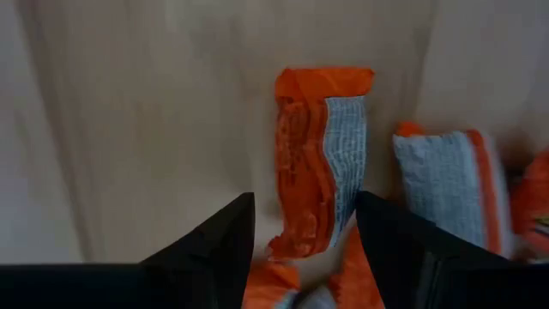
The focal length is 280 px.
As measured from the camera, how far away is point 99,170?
10.9 cm

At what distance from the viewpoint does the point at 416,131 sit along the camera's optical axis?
0.351 feet

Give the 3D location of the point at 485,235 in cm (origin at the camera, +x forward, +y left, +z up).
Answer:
(9.8, -7.5, -2.8)

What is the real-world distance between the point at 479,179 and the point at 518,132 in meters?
0.04

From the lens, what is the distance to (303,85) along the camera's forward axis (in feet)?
0.31

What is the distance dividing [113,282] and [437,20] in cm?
12.1

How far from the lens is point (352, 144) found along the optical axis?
9.8cm

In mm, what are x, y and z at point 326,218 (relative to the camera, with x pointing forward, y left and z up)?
(96, -17, -21)

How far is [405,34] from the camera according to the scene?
10.0 centimetres

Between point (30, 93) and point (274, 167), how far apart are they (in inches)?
3.63

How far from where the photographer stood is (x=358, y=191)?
103 mm

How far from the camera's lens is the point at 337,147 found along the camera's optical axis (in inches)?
3.77

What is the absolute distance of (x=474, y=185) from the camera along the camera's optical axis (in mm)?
97

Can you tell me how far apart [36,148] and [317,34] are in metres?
0.11

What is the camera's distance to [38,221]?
0.378 feet

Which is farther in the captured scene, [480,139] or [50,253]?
[50,253]

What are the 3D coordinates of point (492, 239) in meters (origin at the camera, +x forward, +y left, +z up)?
(0.098, -0.077, -0.029)

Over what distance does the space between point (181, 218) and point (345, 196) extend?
0.07 m

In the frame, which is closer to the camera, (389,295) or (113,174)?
(389,295)

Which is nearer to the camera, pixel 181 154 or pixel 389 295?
pixel 389 295

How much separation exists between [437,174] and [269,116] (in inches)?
2.57
